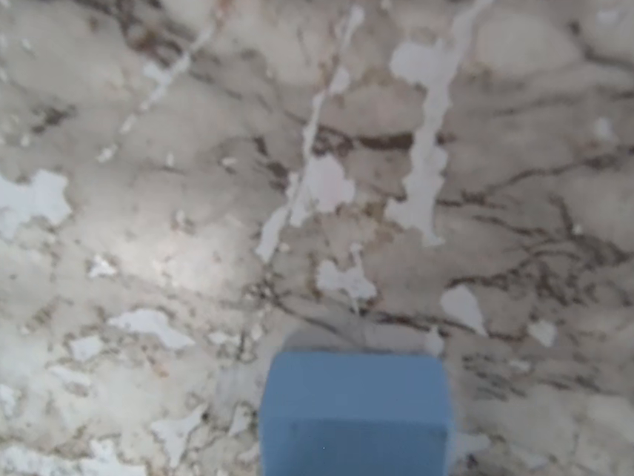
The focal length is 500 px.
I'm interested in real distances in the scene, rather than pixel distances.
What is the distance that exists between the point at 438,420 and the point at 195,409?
46 mm

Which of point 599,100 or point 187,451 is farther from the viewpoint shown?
point 187,451

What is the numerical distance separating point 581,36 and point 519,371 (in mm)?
50

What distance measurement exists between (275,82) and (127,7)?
2.2 centimetres

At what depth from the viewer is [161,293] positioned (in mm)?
85

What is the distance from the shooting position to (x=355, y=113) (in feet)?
0.233

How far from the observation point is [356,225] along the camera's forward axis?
0.077 m

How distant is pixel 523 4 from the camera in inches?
2.51

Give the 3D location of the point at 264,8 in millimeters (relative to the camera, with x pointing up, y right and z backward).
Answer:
(29, -7, -67)

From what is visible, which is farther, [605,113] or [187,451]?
[187,451]

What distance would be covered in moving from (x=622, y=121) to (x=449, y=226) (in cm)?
2.7

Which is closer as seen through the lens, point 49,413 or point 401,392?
point 401,392

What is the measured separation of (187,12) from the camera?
0.069 metres

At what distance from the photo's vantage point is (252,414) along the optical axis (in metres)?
0.093

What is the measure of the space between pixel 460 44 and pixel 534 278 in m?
0.035

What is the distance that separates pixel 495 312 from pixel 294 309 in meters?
0.033

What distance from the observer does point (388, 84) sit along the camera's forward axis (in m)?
0.069

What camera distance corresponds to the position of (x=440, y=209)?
0.075 meters

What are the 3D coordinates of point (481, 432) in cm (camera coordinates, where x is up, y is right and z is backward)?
(-3.3, 3.0, -8.9)

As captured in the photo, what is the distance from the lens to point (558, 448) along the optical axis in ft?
0.291

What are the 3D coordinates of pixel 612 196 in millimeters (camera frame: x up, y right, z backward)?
(6, 44, -71)
